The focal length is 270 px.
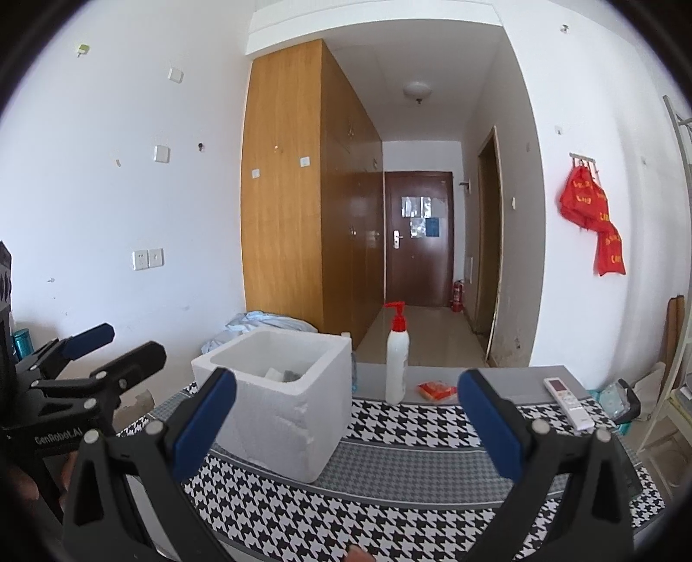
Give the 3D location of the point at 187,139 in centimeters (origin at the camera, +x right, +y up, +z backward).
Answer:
(-88.0, 85.4, -108.4)

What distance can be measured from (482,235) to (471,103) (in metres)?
1.50

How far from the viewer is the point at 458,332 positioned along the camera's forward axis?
282.9 centimetres

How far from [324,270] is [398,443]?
1306 millimetres

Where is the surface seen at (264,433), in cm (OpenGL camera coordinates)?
(-10.2, -17.3, -28.5)

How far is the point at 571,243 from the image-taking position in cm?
102.3

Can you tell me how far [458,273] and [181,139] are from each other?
12.292 feet

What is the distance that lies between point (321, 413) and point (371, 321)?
2.84 meters

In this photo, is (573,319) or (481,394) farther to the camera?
(573,319)

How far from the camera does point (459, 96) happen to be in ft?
6.45

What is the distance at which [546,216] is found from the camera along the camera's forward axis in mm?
1048

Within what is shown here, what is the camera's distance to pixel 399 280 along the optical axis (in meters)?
3.98

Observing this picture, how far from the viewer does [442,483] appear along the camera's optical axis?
0.28 m

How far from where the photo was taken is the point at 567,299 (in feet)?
3.57

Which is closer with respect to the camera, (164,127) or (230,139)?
(164,127)

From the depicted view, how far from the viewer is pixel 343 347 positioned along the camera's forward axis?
1.239 ft

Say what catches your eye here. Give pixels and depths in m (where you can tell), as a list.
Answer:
- white remote (568,402)
- small orange packet (437,390): 0.480 m
- cloth (389,509): 0.246 m
